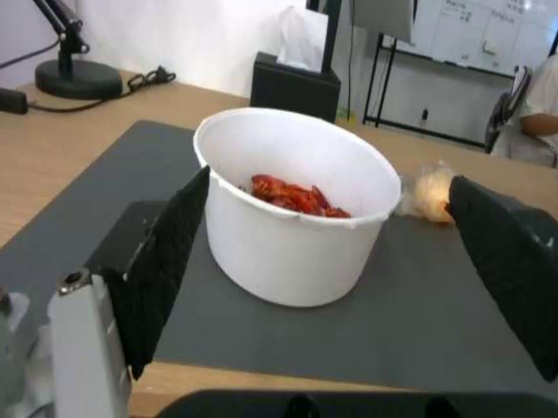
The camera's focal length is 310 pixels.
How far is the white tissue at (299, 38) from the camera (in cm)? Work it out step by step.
True size: about 10.1 cm
Edge pixels: (280, 35), (325, 42)
Size in the image = sqrt((325 - 280)^2 + (42 - 35)^2) = 46 px
Depth = focal length * true size / size in the image = 310 * 10.1 / 46 = 68.1 cm
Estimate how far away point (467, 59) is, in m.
2.793
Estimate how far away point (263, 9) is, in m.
0.755
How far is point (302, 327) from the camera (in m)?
0.300
